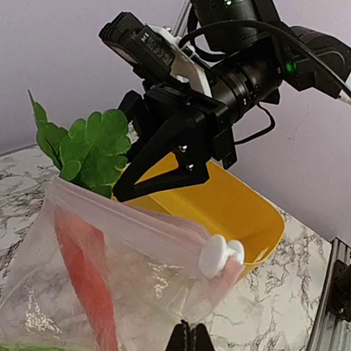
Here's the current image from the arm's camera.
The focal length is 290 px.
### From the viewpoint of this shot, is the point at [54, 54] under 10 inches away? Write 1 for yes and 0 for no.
0

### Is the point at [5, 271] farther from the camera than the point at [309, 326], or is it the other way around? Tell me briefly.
The point at [309, 326] is the more distant one.

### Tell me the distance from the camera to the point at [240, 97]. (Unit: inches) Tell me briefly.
It's roughly 10 inches from the lens.

